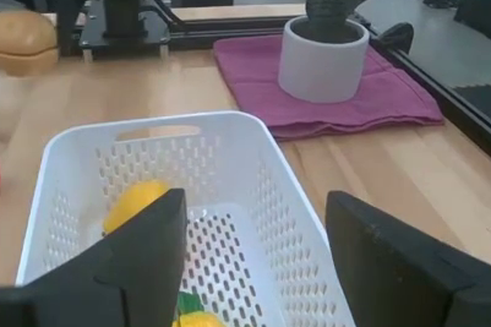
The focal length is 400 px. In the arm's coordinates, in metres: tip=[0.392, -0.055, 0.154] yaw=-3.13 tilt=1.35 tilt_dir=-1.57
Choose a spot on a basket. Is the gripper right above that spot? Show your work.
Basket: pixel (258, 267)
Spot straight below the gripper: below the image
Offset right in the image: about 0.023 m
Offset up in the image: about 0.112 m
Image right, in the arm's axes = (cos(yaw), sin(yaw)) = (cos(-3.13), sin(-3.13)) = (-1.000, -0.012)
Image up, in the arm's axes = (-sin(yaw), cos(yaw)) = (0.012, -1.000)
Move = offset right * image right + offset up * image up = 0.023 * (-1.000, -0.012) + 0.112 * (0.012, -1.000) = (-0.022, -0.112) m
Goal = tip + move = (0.392, -0.055) + (-0.022, -0.112) = (0.370, -0.167) m
Length of the move = sqrt((-0.022)^2 + (-0.112)^2) = 0.114 m
Lined up (within 0.02 m)? 0.114 >= 0.02, so no
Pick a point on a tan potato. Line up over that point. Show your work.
Tan potato: pixel (16, 34)
Spot straight below the gripper: below the image
Offset right in the image: about -0.129 m
Offset up in the image: about 0.153 m
Image right, in the arm's axes = (cos(yaw), sin(yaw)) = (cos(-3.13), sin(-3.13)) = (-1.000, -0.012)
Image up, in the arm's axes = (-sin(yaw), cos(yaw)) = (0.012, -1.000)
Move = offset right * image right + offset up * image up = -0.129 * (-1.000, -0.012) + 0.153 * (0.012, -1.000) = (0.131, -0.151) m
Goal = tip + move = (0.392, -0.055) + (0.131, -0.151) = (0.523, -0.206) m
Length of the move = sqrt(0.131^2 + (-0.151)^2) = 0.200 m
Lined up already (within 0.02 m)? 0.200 >= 0.02, so no
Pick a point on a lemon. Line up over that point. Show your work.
Lemon: pixel (145, 191)
Spot straight below the gripper: below the image
Offset right in the image: about -0.061 m
Offset up in the image: about 0.147 m
Image right, in the arm's axes = (cos(yaw), sin(yaw)) = (cos(-3.13), sin(-3.13)) = (-1.000, -0.012)
Image up, in the arm's axes = (-sin(yaw), cos(yaw)) = (0.012, -1.000)
Move = offset right * image right + offset up * image up = -0.061 * (-1.000, -0.012) + 0.147 * (0.012, -1.000) = (0.063, -0.146) m
Goal = tip + move = (0.392, -0.055) + (0.063, -0.146) = (0.455, -0.201) m
Length of the move = sqrt(0.063^2 + (-0.146)^2) = 0.159 m
Lined up already (within 0.02 m)? 0.159 >= 0.02, so no
